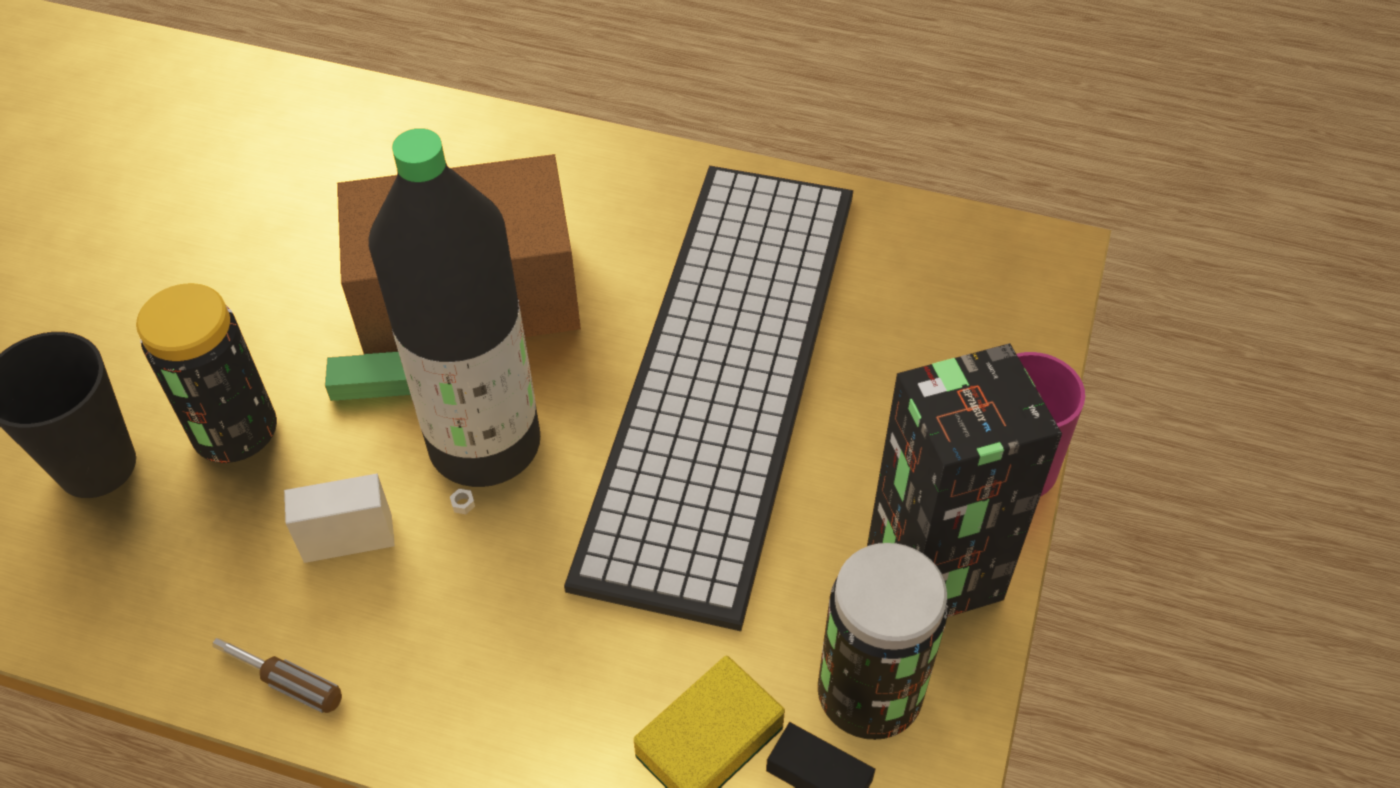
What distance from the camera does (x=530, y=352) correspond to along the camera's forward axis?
115.1cm

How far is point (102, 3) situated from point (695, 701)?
222.6 cm

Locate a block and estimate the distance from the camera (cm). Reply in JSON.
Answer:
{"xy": [815, 762], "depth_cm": 92.1}

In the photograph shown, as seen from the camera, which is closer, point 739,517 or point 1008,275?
point 739,517

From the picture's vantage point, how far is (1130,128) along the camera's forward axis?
7.925 ft

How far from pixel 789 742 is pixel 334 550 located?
1.176 ft

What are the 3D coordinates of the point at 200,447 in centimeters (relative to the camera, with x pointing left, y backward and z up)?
(37.7, -107.1, -4.0)

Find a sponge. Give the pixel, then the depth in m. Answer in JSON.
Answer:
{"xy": [710, 729], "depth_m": 0.925}

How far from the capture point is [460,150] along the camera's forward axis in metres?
1.289

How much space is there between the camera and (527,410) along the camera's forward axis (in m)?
1.043

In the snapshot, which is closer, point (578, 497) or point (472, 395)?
point (472, 395)

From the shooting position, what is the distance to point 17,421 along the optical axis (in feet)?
3.386

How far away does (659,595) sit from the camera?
1.003 m

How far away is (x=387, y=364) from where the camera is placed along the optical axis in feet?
3.670

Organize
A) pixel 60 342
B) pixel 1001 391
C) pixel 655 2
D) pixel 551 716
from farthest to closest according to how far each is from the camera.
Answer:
pixel 655 2 > pixel 60 342 > pixel 551 716 > pixel 1001 391

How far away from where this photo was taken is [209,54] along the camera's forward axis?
4.493 ft

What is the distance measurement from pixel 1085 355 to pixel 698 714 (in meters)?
0.449

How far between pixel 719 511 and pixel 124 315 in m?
0.531

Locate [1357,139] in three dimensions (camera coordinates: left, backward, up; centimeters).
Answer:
(-111.1, -239.6, 43.0)
